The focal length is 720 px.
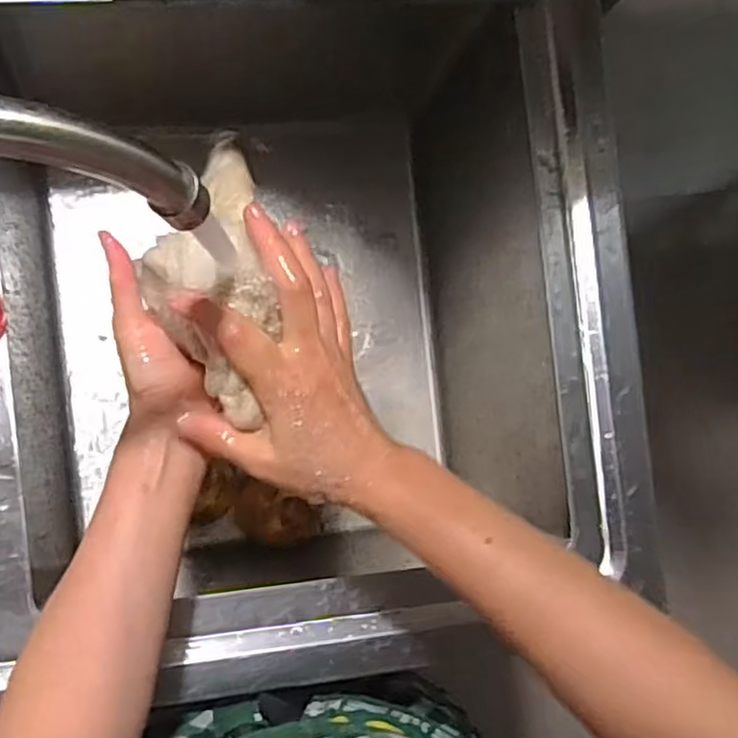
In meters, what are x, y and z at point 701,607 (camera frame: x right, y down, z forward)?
(0.780, 0.579, 1.788)

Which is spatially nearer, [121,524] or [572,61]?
[121,524]

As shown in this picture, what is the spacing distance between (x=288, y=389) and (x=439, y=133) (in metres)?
0.43

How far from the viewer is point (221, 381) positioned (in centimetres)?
39.2

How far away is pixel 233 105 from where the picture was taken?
2.320 feet

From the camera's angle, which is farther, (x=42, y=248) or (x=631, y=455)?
(x=42, y=248)

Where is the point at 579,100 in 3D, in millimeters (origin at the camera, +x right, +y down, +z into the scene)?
(152, -196, 603)

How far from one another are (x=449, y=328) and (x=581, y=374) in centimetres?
19.4

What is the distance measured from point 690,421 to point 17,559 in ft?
5.24

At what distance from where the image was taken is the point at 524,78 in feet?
1.97

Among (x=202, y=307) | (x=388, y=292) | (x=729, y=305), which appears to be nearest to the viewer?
(x=202, y=307)

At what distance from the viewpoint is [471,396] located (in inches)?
28.44

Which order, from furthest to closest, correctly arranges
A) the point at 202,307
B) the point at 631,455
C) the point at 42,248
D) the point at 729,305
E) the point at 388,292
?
1. the point at 729,305
2. the point at 388,292
3. the point at 42,248
4. the point at 631,455
5. the point at 202,307

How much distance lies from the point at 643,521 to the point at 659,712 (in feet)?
0.85

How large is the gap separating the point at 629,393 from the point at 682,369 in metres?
1.23

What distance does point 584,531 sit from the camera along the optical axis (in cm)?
56.6

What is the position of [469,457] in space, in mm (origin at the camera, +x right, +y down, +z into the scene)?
(96, 91, 728)

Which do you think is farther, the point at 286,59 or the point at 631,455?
the point at 286,59

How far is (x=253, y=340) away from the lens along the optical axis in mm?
372

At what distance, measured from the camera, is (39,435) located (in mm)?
553

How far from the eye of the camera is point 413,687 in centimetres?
68.3

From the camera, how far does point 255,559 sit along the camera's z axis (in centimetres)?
64.8

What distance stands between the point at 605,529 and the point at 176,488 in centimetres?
33.9
